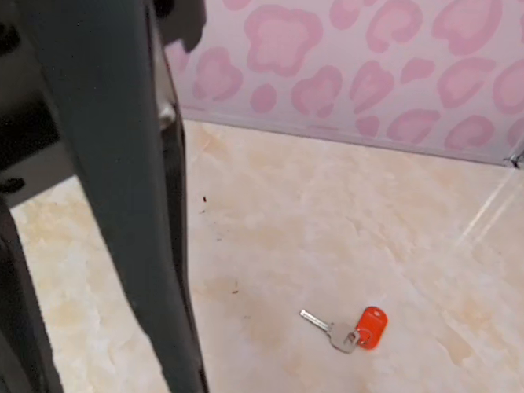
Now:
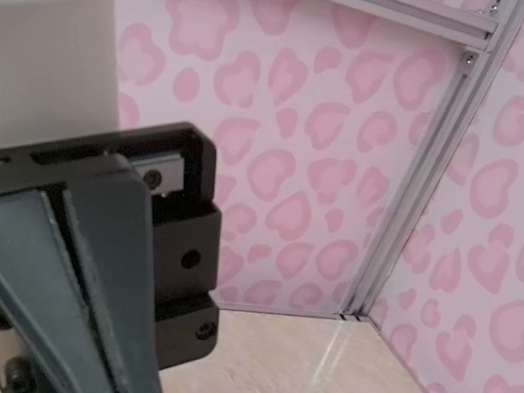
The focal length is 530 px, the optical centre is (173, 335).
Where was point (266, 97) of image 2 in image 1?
out of view
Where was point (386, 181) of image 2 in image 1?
out of view
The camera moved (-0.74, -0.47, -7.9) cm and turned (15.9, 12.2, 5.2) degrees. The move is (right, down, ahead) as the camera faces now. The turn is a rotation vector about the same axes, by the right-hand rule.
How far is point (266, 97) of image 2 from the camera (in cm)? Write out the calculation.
Match in image 1: out of view, so can't triangulate
Estimated depth: about 69.0 cm
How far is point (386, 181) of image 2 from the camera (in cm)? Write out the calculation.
Match in image 1: out of view, so can't triangulate
Estimated depth: about 79.4 cm
